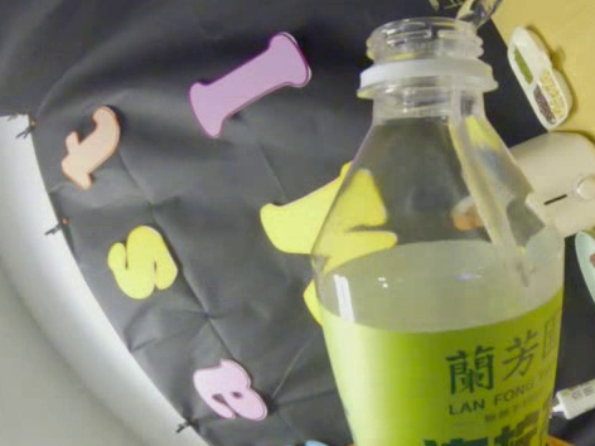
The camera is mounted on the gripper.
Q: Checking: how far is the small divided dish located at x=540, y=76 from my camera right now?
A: 498 millimetres.
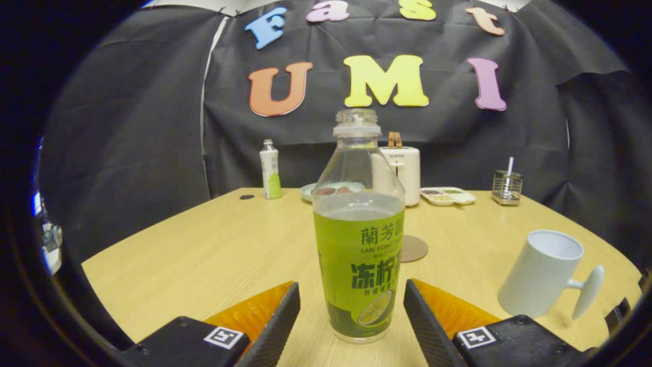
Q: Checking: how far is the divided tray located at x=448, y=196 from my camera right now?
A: 530 millimetres.
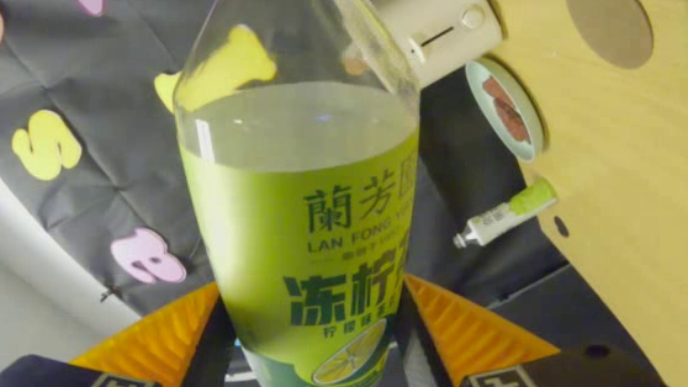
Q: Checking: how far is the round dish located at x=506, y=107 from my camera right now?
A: 647 millimetres.
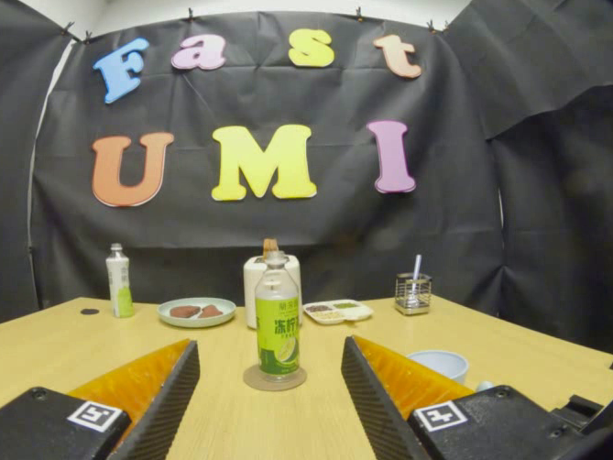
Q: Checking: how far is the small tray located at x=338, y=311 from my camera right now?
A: 686 millimetres.
